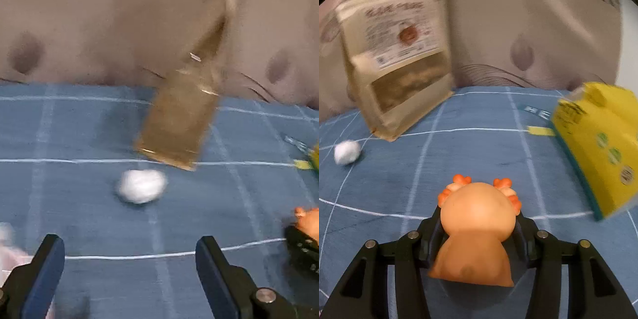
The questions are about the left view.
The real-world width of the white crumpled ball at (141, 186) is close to 4 centimeters.
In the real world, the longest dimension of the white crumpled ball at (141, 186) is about 5 centimeters.
